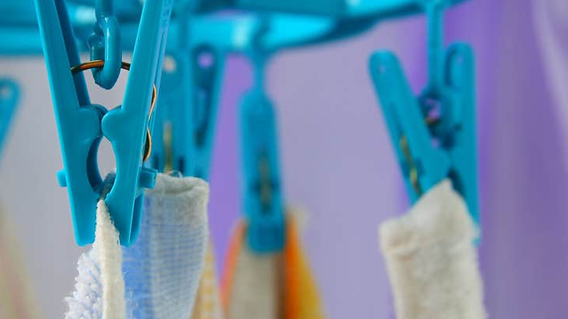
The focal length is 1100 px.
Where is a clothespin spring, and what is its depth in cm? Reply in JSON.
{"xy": [128, 69], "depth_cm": 26.8}
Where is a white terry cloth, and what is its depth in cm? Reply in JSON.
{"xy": [133, 302], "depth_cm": 28.7}
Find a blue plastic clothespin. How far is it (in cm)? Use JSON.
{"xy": [97, 119], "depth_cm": 26.4}
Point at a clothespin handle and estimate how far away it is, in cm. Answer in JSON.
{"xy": [139, 105], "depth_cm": 26.1}
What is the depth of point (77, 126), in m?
0.26
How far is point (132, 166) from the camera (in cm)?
26.2
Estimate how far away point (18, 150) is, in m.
0.62
